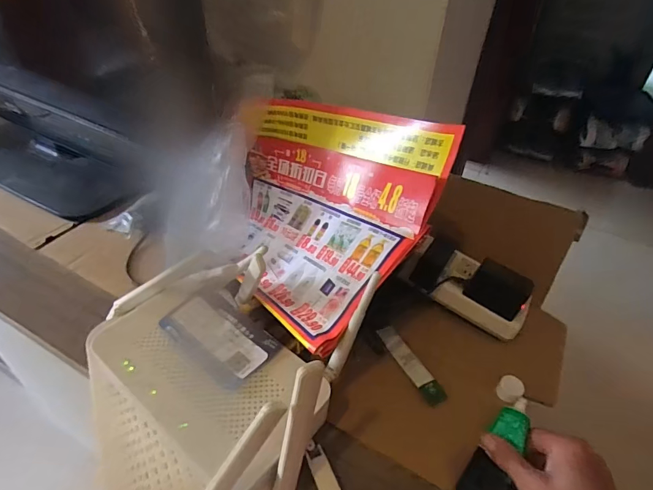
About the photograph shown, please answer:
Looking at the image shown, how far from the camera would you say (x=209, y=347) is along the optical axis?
36.2cm

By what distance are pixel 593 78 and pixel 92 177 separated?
72.38 inches

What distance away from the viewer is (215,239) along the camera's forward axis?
45.3 centimetres

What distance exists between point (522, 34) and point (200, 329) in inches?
71.42

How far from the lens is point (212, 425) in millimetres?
317

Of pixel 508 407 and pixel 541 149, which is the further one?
pixel 541 149

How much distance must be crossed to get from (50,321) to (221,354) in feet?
0.820

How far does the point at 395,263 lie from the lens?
1.112 ft

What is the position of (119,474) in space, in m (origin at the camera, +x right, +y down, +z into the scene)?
(-0.164, 0.181, 0.325)

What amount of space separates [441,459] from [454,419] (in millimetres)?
39

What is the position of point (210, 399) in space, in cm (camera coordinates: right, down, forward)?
(-9.3, 12.3, 32.8)

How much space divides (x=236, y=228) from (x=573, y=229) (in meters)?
0.388

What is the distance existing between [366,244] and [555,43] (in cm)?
176.1

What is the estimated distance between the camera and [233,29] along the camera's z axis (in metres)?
0.478

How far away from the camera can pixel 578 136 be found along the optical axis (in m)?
1.749

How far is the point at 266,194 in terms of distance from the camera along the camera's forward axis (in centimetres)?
53.1

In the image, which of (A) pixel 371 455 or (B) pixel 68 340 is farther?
(B) pixel 68 340

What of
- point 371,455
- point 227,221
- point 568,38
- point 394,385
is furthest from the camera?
point 568,38

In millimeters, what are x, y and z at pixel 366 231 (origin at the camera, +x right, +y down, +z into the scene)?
(37, -12, 387)

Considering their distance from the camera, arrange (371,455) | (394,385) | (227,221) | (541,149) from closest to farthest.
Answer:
(371,455), (394,385), (227,221), (541,149)

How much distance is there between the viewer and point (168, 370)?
343 mm

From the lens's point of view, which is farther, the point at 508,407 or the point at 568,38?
the point at 568,38

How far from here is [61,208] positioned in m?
0.627
